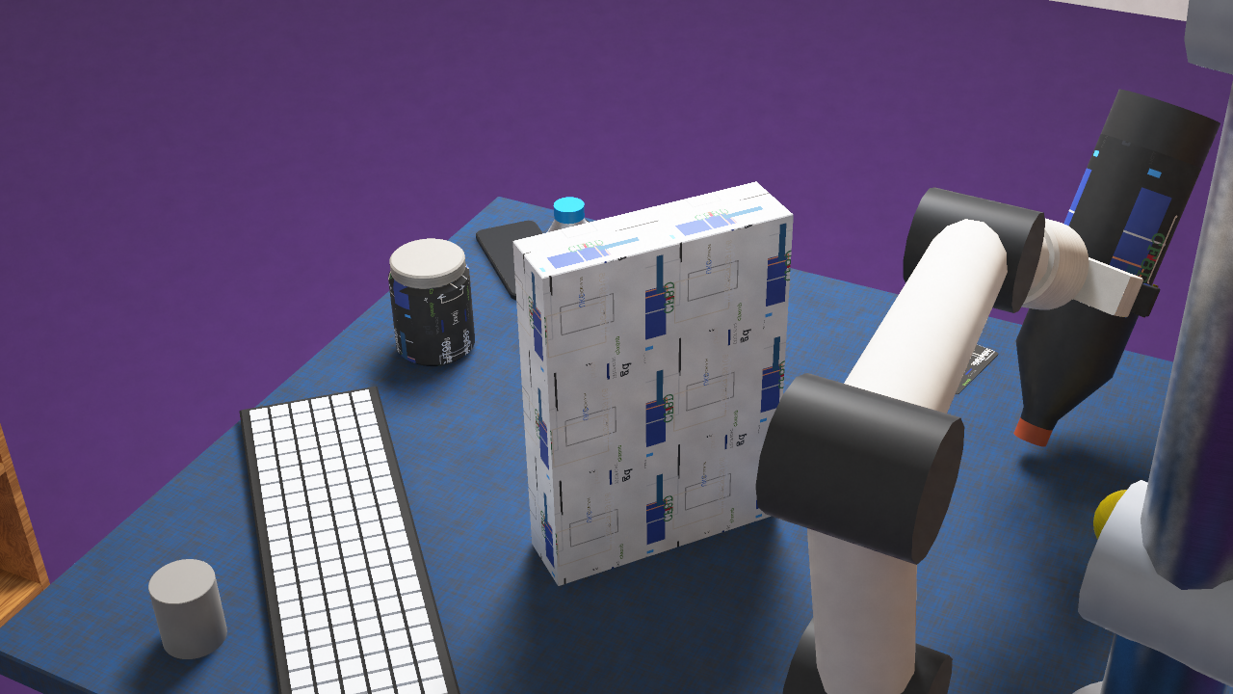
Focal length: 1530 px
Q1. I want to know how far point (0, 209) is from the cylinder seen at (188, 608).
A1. Point (0, 209) and the cylinder seen at (188, 608) are 2.60 metres apart.

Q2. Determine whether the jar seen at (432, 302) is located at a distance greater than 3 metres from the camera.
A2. Nope

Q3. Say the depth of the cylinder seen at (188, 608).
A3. The cylinder seen at (188, 608) lies at roughly 1.16 metres from the camera.

